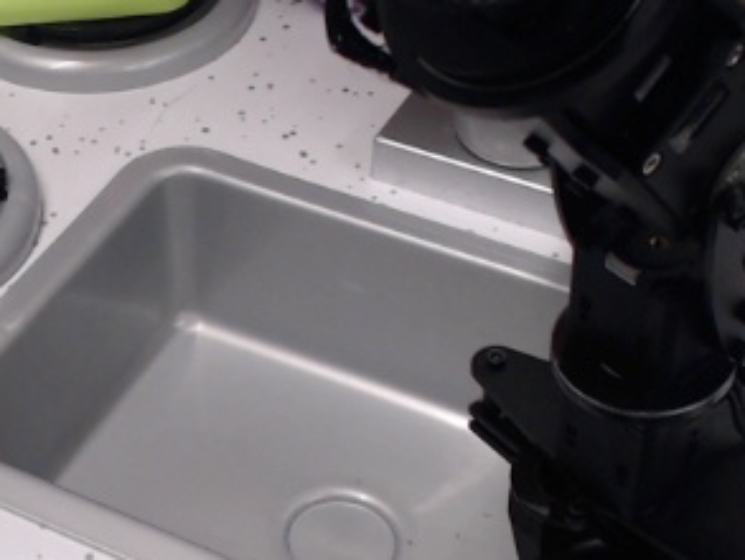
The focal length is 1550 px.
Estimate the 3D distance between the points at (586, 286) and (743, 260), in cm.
4.1
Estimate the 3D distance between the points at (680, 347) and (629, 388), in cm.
1.7
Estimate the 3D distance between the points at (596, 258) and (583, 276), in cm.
0.8
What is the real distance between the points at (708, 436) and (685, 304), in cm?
5.9
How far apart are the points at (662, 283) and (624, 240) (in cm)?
1.4
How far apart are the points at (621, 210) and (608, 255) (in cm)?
1.2
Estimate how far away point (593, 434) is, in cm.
36.7
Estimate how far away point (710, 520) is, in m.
0.369
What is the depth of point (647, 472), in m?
0.358
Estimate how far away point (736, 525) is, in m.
0.367
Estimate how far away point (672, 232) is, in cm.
32.4
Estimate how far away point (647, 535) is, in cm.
37.2
